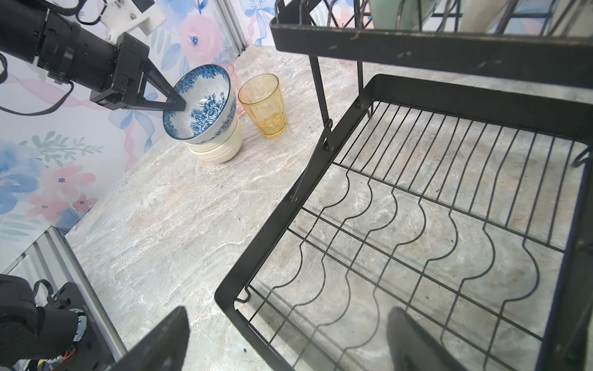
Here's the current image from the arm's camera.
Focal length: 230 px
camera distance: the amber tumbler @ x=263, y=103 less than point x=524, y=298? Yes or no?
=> No.
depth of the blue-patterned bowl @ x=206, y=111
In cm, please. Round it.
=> 36cm.
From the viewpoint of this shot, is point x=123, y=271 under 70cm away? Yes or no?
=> Yes.
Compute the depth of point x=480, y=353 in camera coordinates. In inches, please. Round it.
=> 9in.
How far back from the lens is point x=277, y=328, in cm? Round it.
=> 29cm.
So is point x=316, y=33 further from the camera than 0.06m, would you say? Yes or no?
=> Yes.
